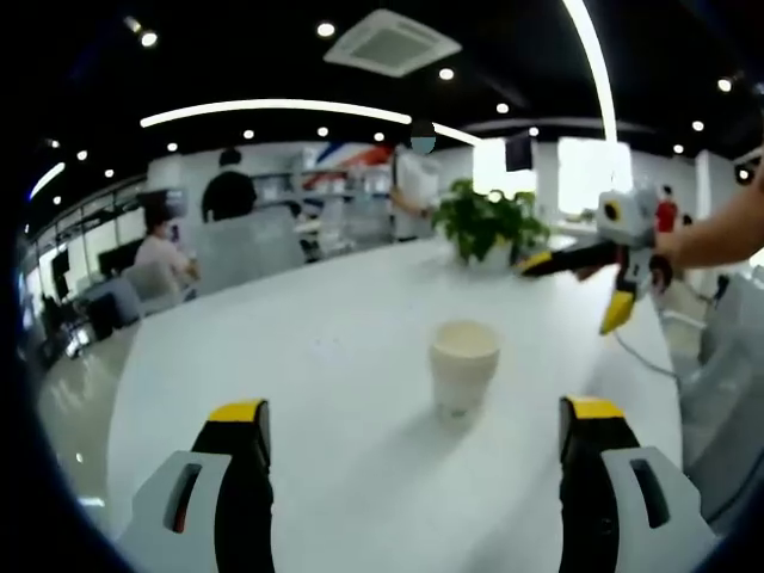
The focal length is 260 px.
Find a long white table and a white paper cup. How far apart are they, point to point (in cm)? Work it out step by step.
Long white table: pixel (299, 357), depth ≈ 40.3 cm
White paper cup: pixel (462, 364), depth ≈ 21.3 cm
Difference in the image plane ≈ 24.0 cm
Depth difference = 40.3 - 21.3 = 19.0 cm
Straight-line distance = √(difference in the image plane² + depth difference²) = √(24.0² + 19.0²) = 30.6 cm
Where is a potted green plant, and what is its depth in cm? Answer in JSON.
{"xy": [487, 225], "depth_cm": 69.4}
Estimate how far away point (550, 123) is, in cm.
336.3
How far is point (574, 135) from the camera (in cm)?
363.9
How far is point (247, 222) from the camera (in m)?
0.841
